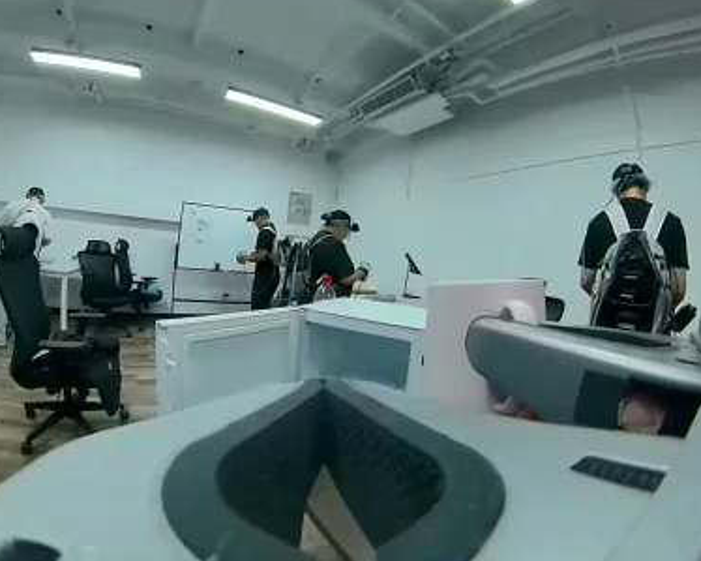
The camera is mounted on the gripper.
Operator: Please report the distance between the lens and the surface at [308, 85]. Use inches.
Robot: 122.2 in
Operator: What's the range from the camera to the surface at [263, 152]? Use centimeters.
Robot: 415.7 cm
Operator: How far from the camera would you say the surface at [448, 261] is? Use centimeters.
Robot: 325.7 cm
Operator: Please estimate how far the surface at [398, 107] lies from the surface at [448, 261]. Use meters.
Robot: 1.886 m
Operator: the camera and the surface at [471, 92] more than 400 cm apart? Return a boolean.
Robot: false
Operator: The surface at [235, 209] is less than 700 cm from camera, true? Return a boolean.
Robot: true
